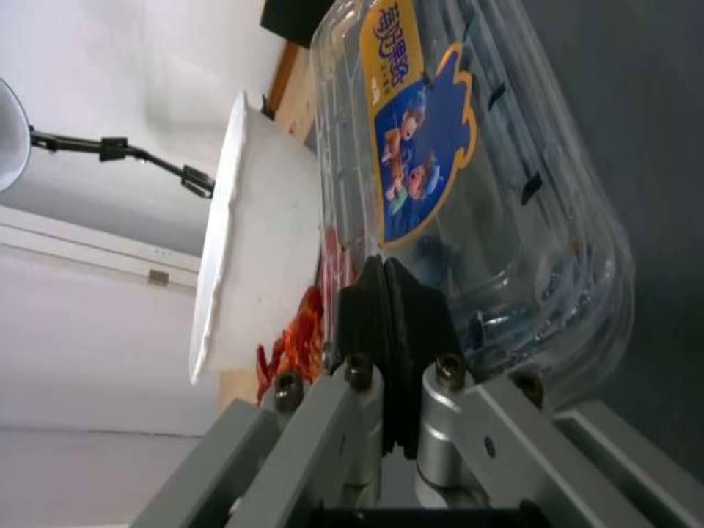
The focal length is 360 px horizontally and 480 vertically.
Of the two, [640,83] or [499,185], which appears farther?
[499,185]

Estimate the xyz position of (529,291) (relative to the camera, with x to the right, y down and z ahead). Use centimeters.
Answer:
(6.1, 0.6, 12.4)

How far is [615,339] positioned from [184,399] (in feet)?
3.628

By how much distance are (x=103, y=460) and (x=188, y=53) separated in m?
0.829

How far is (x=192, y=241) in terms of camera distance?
3.180 feet

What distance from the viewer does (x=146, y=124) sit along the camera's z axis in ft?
2.458

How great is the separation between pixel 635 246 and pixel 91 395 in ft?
3.815

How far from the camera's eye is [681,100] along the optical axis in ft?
0.333

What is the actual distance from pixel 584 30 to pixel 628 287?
75 millimetres

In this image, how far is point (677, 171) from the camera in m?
0.100

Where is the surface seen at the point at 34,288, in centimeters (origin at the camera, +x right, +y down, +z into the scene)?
(-70.8, 3.0, 78.0)

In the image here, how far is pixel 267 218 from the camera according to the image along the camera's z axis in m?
0.307

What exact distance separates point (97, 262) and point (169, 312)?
177mm

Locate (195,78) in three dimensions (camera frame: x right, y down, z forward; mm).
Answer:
(-307, -278, 682)

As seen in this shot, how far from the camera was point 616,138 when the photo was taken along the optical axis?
4.54 inches

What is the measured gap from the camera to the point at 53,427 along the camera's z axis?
943mm

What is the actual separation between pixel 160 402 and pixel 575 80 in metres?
1.125

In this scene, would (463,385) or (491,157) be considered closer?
(463,385)

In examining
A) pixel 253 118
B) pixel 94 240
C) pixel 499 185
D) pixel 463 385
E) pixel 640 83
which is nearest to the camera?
pixel 463 385

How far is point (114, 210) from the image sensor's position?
2.839ft

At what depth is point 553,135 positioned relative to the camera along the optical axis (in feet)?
0.418

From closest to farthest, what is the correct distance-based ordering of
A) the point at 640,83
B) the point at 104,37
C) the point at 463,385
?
the point at 463,385 < the point at 640,83 < the point at 104,37

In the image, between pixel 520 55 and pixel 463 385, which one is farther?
pixel 520 55
